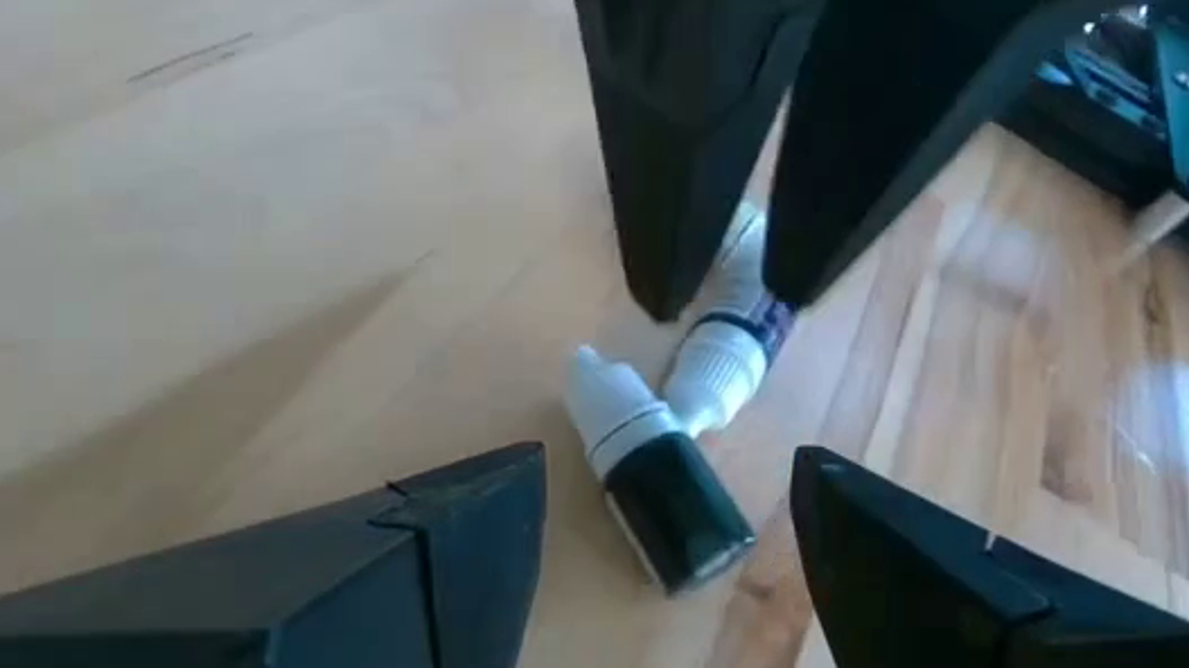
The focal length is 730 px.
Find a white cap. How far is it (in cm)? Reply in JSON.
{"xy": [619, 411], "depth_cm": 12.9}
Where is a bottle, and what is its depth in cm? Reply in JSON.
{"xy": [668, 502], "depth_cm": 12.1}
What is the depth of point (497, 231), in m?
0.17
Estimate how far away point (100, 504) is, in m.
0.11
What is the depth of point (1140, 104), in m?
0.30
